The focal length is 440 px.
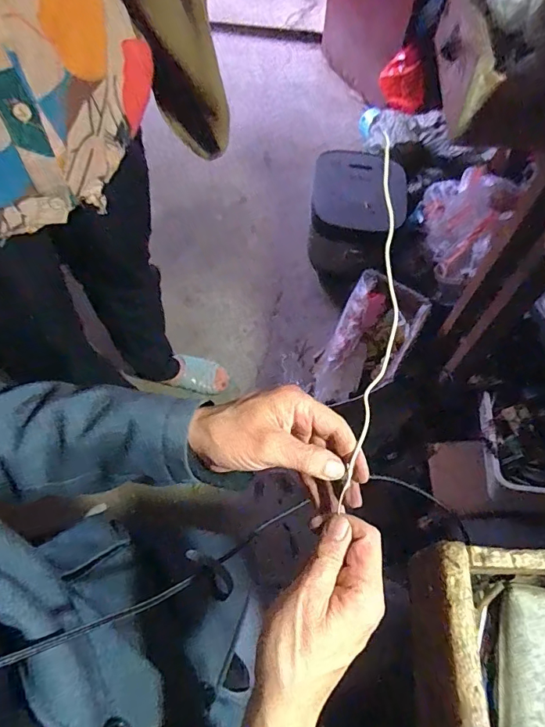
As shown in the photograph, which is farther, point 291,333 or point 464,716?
point 291,333

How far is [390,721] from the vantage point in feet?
2.306

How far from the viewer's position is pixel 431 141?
4.060 ft

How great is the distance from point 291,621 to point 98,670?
162mm

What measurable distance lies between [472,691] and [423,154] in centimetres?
130.1

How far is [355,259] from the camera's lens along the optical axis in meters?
1.238

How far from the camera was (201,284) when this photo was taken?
1316mm

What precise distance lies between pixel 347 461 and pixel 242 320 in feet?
3.215

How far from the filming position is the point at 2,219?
1.315 ft

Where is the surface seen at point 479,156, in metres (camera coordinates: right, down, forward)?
(0.586, -0.576, 1.213)

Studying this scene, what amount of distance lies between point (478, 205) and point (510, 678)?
1.061 m

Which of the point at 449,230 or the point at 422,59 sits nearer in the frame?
the point at 449,230

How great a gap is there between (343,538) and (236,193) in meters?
1.384

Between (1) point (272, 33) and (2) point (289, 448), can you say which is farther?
(1) point (272, 33)

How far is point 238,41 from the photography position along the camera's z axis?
1851 millimetres

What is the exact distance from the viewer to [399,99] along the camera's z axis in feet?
4.894

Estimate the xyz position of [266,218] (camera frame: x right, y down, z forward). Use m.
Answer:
(-0.010, -0.462, 1.449)

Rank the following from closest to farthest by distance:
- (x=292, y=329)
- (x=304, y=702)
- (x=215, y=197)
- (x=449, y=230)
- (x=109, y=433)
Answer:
(x=304, y=702)
(x=109, y=433)
(x=449, y=230)
(x=292, y=329)
(x=215, y=197)

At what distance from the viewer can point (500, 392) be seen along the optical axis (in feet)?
2.812

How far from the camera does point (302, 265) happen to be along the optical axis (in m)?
1.327

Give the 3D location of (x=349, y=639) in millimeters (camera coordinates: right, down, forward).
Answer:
(50, 174, 266)

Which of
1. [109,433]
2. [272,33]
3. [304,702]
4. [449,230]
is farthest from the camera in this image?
[272,33]

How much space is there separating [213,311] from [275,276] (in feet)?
0.715
